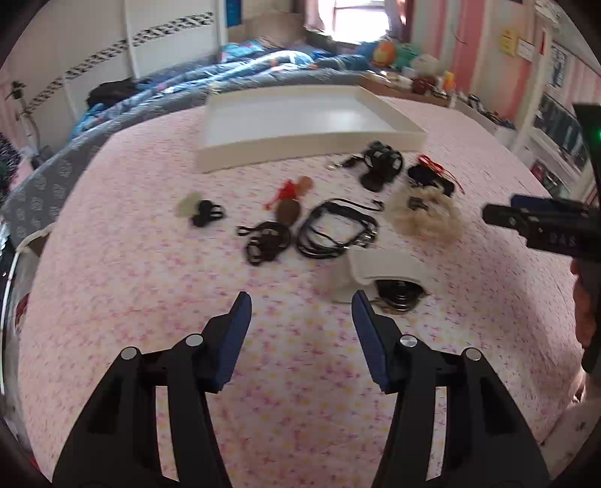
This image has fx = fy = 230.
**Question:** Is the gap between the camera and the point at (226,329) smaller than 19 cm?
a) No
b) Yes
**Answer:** b

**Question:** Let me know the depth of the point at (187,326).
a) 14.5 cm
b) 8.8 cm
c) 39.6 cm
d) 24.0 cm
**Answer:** a

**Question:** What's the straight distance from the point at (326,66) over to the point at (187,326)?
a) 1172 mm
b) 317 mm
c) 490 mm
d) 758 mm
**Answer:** a

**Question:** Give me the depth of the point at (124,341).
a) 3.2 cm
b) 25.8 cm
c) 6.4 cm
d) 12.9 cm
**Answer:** d

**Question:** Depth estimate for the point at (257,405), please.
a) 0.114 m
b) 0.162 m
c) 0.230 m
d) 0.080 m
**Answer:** a

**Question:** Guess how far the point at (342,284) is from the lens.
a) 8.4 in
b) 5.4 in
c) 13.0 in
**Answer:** b

